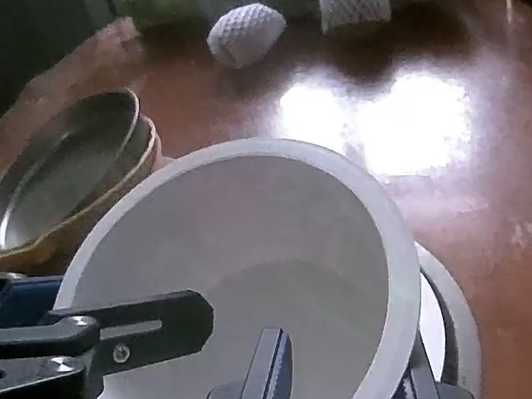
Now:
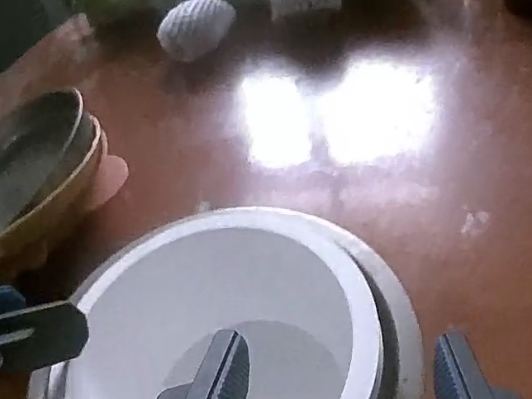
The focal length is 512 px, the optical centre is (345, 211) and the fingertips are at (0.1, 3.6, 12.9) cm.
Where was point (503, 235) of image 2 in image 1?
out of view
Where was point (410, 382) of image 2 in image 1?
[468, 379]
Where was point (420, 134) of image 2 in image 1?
[468, 147]
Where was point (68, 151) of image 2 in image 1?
[123, 151]
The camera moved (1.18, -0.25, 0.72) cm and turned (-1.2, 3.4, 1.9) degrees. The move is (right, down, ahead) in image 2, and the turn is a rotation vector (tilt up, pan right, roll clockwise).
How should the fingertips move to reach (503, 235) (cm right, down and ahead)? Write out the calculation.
Match in image 1: out of view, so can't triangulate
Depth by eye ~ 23.6 cm
Right of the camera ~ 7.5 cm
Down from the camera ~ 1.2 cm
Offset = (right, down, depth) - fingertips = (7.5, 1.2, 23.6) - (0.1, 3.6, 12.9) = (7.4, -2.4, 10.7) cm
Is that point where the fingertips would close? no
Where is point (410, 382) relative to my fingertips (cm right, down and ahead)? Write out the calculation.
Match in image 1: (468, 379)
Lens distortion: too large to triangulate
Depth by eye ~ 13.7 cm
Right of the camera ~ 1.8 cm
Down from the camera ~ 4.8 cm
Offset = (right, down, depth) - fingertips = (1.8, 4.8, 13.7) - (0.1, 3.6, 12.9) = (1.7, 1.2, 0.8) cm
Is that point where the fingertips would close? maybe
